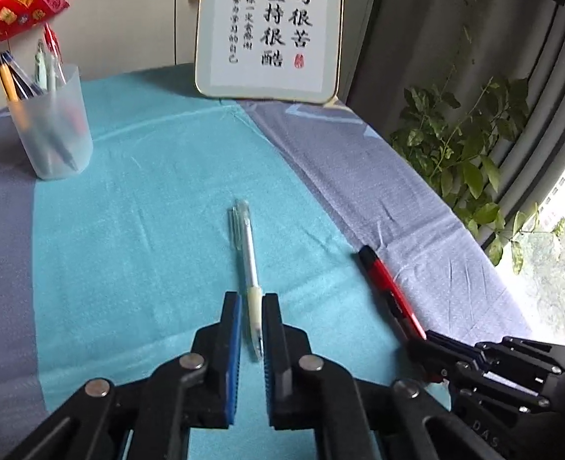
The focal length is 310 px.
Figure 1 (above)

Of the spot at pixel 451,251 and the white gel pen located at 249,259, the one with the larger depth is the spot at pixel 451,251.
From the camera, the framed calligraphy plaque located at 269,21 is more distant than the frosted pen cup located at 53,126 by 5.2 inches.
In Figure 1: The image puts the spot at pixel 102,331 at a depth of 6.6 inches.
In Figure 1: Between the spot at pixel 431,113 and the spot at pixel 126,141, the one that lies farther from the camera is the spot at pixel 431,113.
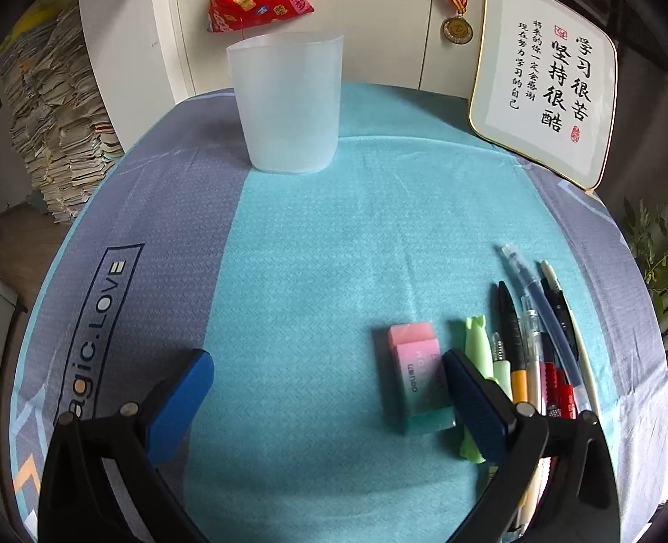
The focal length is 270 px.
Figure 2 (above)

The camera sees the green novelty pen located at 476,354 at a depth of 4.1 inches.
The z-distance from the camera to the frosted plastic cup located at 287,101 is 5.3 inches.
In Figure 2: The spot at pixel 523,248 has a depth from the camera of 6.0 inches.
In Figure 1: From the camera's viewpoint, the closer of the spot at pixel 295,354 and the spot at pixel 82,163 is the spot at pixel 295,354.
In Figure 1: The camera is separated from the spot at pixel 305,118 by 14.5 inches.
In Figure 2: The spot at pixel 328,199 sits 6.6 inches from the camera.
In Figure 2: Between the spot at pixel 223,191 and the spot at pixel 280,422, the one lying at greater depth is the spot at pixel 223,191.
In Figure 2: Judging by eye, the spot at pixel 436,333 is 4.7 inches from the camera.
